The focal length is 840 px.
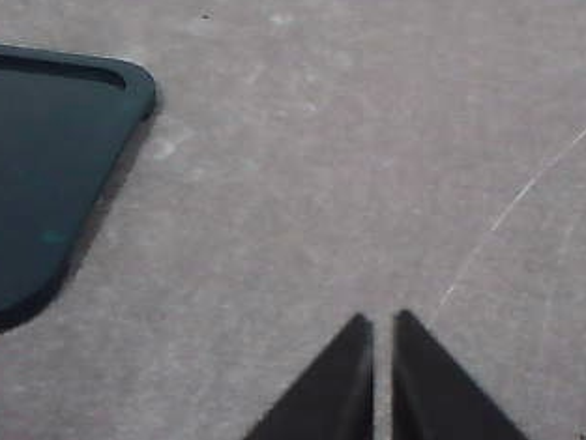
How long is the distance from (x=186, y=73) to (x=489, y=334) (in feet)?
0.647

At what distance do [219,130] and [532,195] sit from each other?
0.137m

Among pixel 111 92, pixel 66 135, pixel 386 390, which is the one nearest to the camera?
pixel 386 390

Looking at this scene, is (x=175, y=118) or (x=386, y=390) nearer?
(x=386, y=390)

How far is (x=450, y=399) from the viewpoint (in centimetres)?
9.5

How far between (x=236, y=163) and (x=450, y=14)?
201 millimetres

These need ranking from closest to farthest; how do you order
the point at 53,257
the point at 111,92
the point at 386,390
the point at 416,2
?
the point at 386,390
the point at 53,257
the point at 111,92
the point at 416,2

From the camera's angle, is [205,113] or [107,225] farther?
[205,113]

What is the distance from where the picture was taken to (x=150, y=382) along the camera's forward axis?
0.262 m

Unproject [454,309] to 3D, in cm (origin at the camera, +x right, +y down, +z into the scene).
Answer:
(5.6, 3.1, 29.4)

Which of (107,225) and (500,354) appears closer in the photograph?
(500,354)

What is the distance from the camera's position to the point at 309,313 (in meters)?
0.288

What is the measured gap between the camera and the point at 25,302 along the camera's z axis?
0.905 ft

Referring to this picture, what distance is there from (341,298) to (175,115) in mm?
128

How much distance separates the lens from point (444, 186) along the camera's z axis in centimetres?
34.9

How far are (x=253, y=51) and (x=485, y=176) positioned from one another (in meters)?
0.140

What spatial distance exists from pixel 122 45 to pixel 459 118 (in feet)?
0.552

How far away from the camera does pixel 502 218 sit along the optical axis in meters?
0.336

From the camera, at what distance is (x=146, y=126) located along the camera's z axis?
1.199ft

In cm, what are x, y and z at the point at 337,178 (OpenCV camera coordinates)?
(1.8, -1.7, 34.7)

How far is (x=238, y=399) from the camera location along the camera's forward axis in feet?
0.851

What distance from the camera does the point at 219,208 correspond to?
0.327 m

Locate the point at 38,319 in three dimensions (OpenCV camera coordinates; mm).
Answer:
(-79, 30, 279)
